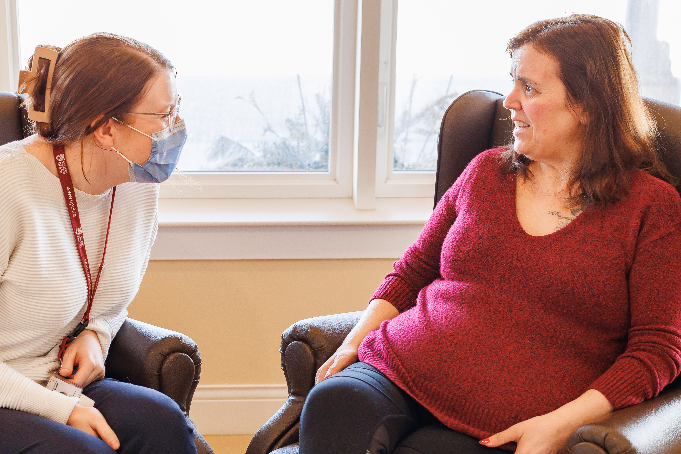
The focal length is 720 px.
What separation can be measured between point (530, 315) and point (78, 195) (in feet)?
2.94

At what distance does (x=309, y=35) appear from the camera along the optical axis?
2322 mm

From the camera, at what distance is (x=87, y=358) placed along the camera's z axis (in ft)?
4.53

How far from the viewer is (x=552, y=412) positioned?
1236mm

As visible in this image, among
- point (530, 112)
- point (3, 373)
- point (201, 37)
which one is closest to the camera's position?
point (3, 373)

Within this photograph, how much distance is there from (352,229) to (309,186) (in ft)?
0.86

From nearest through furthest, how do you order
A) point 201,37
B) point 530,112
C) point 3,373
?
1. point 3,373
2. point 530,112
3. point 201,37

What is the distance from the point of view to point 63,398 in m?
1.25

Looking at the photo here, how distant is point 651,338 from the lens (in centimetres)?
126

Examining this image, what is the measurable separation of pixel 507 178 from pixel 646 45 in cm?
121

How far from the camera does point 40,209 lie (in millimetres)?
1291

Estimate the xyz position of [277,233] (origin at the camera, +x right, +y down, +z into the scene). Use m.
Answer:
(-0.19, 0.02, 2.20)

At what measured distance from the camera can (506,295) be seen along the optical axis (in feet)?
4.51

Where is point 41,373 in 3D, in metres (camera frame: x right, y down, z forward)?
(-0.58, 0.28, 1.35)

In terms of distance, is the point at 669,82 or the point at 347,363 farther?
the point at 669,82

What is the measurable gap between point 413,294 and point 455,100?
49cm

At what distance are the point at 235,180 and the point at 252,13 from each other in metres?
0.54

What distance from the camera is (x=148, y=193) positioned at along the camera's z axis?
1581 mm

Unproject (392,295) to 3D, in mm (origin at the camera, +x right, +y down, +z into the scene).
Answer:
(115, 151, 1602)

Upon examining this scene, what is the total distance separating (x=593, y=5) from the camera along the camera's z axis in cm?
237

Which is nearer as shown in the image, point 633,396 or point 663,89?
point 633,396

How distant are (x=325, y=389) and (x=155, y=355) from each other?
1.29ft

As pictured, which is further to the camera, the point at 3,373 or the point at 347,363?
the point at 347,363
